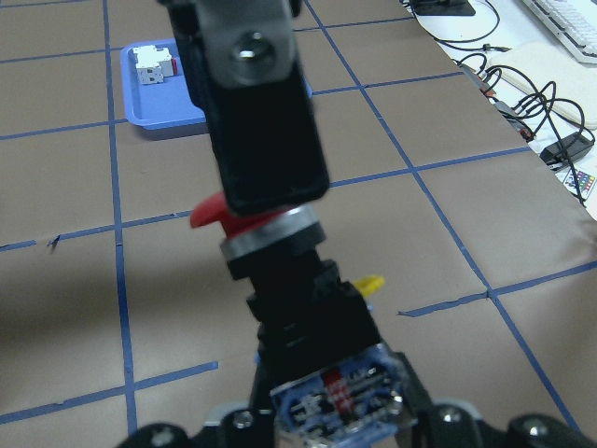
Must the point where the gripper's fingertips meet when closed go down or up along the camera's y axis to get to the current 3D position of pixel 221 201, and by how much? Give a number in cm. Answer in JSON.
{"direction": "up", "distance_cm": 6.5}

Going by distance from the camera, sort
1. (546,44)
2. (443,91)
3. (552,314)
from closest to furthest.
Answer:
(552,314)
(443,91)
(546,44)

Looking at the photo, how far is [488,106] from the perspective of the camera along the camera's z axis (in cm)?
84.6

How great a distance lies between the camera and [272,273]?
0.433 ft

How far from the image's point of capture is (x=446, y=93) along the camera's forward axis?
0.866 metres

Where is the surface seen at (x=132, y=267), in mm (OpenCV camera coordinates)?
(-228, 59, 591)

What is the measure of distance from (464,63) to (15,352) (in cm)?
101.2

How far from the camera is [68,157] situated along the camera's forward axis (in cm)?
71.3

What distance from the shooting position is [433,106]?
2.751 feet

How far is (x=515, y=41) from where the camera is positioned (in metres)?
1.081

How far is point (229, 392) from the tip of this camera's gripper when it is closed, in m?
0.375

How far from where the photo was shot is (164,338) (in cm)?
53.3

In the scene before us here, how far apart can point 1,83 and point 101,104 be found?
212 mm

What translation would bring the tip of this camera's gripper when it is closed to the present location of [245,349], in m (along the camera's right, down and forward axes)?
(-0.078, 0.095, 0.369)

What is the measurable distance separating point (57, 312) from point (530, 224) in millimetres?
683

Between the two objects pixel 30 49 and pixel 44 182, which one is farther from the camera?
pixel 30 49

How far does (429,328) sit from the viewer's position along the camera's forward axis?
21.96 inches

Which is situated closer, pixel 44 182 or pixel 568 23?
pixel 44 182

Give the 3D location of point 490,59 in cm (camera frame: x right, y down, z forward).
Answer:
(44.4, -38.6, 101.5)

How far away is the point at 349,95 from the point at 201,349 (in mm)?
560

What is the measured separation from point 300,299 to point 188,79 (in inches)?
2.88

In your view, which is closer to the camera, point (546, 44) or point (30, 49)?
point (30, 49)

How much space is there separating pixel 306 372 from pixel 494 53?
1.110m

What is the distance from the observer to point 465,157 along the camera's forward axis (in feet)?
2.479

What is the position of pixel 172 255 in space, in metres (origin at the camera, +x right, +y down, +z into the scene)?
(-0.179, 0.044, 0.607)

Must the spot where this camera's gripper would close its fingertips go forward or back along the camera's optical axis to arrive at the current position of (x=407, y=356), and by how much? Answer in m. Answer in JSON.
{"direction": "forward", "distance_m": 0.373}

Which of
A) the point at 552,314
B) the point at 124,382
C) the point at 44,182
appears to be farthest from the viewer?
the point at 44,182
